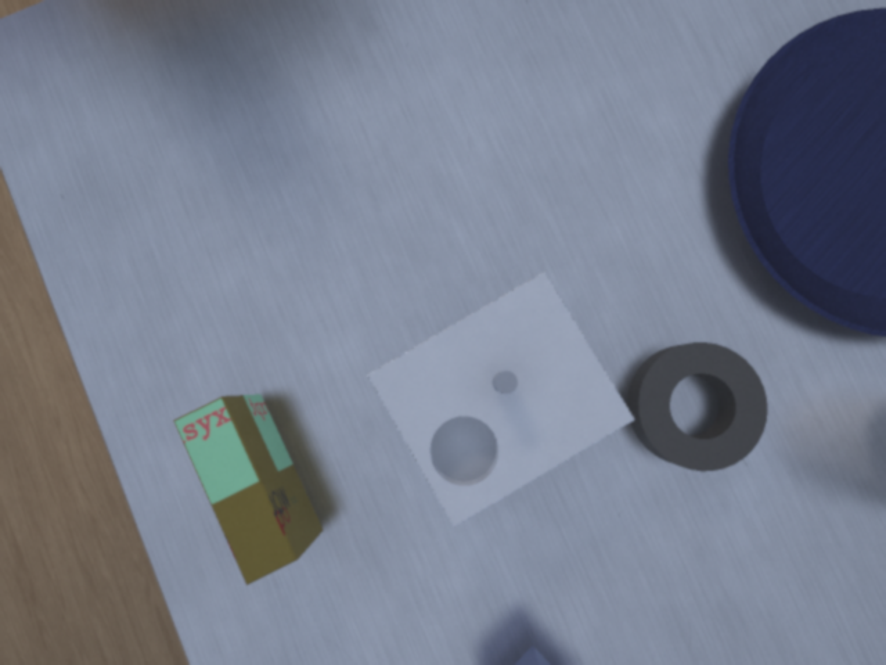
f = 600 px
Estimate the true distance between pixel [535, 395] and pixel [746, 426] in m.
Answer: 0.107 meters
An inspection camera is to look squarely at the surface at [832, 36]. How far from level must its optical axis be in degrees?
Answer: 58 deg
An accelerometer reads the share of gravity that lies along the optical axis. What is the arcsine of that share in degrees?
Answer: 85 deg
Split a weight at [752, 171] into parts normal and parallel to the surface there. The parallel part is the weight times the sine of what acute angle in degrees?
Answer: 29 deg
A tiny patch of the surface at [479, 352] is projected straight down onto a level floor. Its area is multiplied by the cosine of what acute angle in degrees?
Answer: 0 deg
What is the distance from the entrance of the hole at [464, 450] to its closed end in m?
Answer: 0.013 meters
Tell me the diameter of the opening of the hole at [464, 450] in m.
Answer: 0.032 meters
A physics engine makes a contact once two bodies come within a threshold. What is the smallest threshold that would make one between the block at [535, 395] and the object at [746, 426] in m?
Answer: 0.007 meters
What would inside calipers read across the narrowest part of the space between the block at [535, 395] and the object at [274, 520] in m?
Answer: 0.058 meters
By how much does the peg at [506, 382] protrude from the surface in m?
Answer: 0.017 meters
